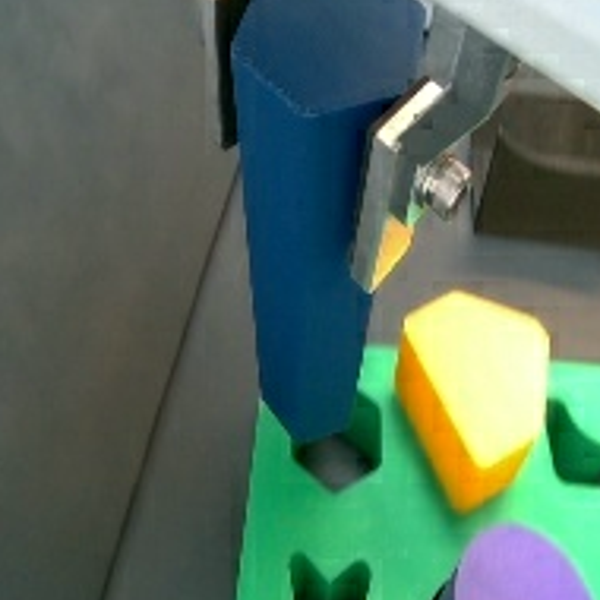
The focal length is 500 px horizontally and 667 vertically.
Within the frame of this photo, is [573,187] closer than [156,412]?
No

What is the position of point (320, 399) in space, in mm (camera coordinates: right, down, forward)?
(9, 32, 215)

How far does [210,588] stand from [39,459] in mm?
110

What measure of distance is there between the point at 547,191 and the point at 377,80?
1.001 feet

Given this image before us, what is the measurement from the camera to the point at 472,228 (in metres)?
0.414

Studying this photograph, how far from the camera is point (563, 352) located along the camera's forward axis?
356mm

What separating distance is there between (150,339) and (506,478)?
0.744 ft

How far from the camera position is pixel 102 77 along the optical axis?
353 millimetres

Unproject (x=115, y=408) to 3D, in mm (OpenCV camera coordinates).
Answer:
(-116, 51, 305)

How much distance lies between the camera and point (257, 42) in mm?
123

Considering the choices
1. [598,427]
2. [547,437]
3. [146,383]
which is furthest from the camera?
[146,383]

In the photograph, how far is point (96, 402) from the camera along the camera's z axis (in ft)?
0.971

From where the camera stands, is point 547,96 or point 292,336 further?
point 547,96

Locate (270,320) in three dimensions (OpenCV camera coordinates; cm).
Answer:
(-1.2, 0.6, 18.7)

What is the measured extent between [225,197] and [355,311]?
0.266m

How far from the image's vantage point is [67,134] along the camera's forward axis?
32.2 cm

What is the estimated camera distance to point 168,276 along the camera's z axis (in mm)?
360

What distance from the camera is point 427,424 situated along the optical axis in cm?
24.6

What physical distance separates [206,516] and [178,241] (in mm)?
155

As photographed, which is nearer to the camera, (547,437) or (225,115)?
(225,115)

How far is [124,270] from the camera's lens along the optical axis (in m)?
0.332

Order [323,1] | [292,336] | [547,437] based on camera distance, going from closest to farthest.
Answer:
1. [323,1]
2. [292,336]
3. [547,437]

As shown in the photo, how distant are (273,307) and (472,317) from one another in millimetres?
114
